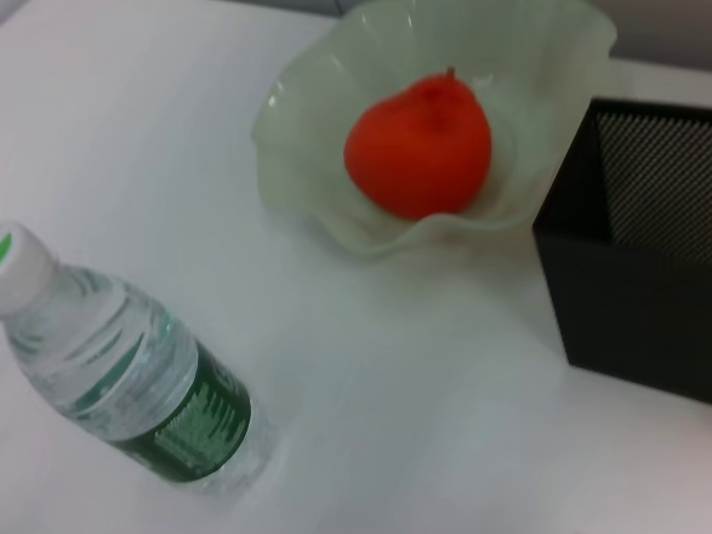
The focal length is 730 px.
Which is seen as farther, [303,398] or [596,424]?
[303,398]

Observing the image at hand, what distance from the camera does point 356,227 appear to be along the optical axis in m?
0.40

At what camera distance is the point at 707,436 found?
30.8 cm

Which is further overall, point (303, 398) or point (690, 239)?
point (303, 398)

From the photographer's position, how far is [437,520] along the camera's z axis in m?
0.33

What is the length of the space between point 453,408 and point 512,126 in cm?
18.5

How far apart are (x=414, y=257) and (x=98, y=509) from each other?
0.21 metres

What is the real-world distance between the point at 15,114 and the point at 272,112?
323 millimetres

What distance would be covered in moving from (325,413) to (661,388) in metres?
0.16

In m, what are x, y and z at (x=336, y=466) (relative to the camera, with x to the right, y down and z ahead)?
(-0.009, 0.097, 0.359)

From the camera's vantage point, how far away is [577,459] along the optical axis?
1.054 ft

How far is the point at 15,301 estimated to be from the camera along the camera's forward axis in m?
0.26

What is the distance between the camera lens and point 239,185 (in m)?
0.51

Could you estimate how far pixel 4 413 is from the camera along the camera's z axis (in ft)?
1.49

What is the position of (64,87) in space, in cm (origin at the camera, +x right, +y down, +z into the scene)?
(-25.7, -15.8, 66.1)

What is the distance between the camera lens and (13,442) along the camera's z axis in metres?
0.44

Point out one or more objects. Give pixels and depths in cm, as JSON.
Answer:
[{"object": "plate", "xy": [306, 120], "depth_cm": 46.8}, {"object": "pen holder", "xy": [655, 254], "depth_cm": 24.7}]

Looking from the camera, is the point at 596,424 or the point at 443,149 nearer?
the point at 596,424
